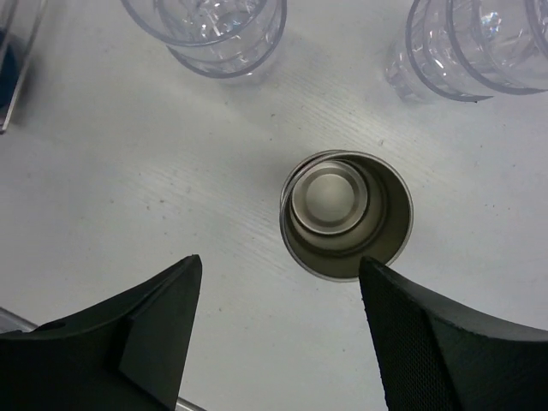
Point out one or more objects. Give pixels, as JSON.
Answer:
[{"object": "tan cup", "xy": [347, 214]}]

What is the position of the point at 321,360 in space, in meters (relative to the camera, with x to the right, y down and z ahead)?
(0.043, 0.157, 0.350)

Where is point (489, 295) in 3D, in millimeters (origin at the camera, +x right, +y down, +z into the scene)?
(205, 84, 328)

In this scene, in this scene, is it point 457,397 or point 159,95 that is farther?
point 159,95

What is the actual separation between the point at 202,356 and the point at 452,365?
330mm

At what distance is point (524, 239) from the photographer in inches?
12.46

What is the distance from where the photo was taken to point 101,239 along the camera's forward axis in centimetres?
33.8

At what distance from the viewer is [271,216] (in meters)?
0.324

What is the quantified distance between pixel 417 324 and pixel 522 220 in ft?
0.966

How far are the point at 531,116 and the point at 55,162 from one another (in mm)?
446

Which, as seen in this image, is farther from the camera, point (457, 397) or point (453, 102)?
point (453, 102)

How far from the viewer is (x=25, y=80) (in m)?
0.313

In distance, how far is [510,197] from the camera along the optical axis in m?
0.310

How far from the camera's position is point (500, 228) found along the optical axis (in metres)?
0.315

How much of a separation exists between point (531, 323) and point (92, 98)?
18.84 inches

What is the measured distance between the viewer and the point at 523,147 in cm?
30.2

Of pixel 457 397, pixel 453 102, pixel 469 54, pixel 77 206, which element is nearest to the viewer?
pixel 457 397

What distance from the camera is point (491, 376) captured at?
62 millimetres
